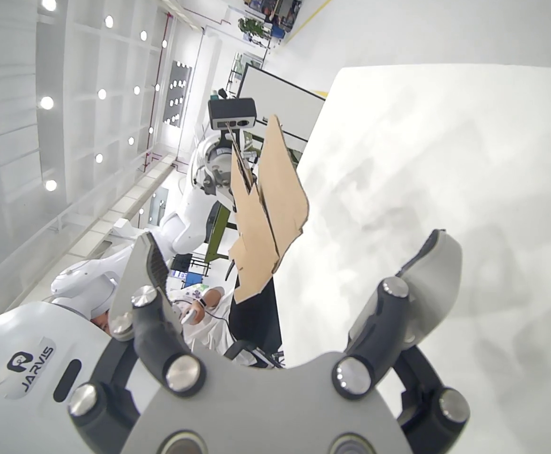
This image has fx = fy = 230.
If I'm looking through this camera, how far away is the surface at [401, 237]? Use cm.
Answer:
Somewhere near 27.7 centimeters.
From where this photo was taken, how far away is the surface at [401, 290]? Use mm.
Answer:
Depth: 79 millimeters.
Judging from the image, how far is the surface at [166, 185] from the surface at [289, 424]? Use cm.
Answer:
Around 708.1 centimeters, point to point.
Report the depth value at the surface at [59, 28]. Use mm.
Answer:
Roughly 3311 millimeters.
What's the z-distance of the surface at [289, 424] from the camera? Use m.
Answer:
About 0.051 meters from the camera.
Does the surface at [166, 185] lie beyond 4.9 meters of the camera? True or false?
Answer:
True
